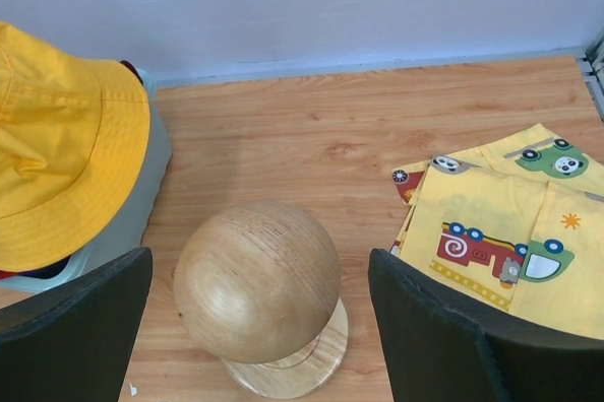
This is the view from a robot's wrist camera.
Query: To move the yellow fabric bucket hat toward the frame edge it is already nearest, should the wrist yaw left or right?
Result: right
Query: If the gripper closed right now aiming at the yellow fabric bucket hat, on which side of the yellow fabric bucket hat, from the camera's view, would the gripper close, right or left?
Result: right
